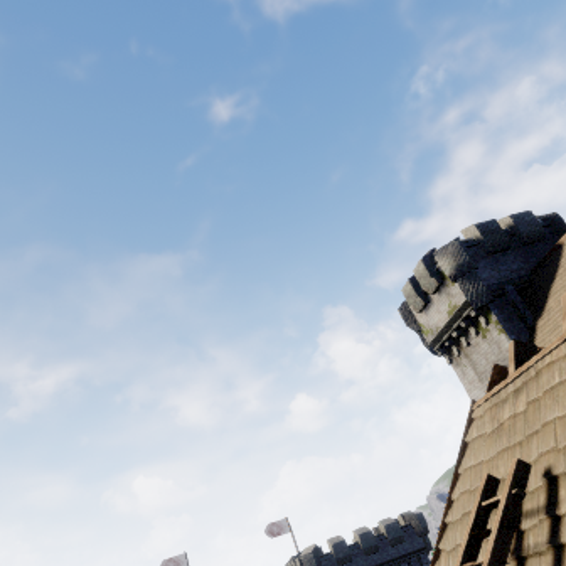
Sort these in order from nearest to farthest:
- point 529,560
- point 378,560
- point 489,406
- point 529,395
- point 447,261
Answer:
point 529,560 < point 529,395 < point 489,406 < point 447,261 < point 378,560

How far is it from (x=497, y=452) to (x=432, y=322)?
26.9 metres

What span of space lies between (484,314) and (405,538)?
94.9ft

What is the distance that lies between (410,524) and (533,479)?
48.9 m

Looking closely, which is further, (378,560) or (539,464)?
(378,560)

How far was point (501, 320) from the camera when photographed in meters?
28.3

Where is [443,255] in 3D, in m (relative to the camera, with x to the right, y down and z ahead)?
(8.29, -1.37, 29.71)

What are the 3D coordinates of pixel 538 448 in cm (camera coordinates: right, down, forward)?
(255, 171, 575)

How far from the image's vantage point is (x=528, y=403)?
630 centimetres

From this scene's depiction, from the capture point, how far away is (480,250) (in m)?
30.0

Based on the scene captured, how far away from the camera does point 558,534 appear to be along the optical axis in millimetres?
5028

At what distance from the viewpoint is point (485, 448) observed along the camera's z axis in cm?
698

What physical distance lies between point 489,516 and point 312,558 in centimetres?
4583

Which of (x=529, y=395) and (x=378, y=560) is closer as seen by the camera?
(x=529, y=395)

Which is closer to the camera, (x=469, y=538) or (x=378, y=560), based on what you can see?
(x=469, y=538)

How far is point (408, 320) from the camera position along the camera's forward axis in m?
34.7

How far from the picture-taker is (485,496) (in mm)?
5990

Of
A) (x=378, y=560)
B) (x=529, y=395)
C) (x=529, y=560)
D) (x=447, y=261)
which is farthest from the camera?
(x=378, y=560)

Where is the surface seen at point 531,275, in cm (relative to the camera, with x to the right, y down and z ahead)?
(1259, -28, 2947)

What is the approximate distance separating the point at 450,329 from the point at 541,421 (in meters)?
26.6

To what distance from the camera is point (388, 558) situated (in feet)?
157

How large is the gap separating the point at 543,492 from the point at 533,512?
0.76ft

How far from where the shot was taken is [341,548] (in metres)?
47.1
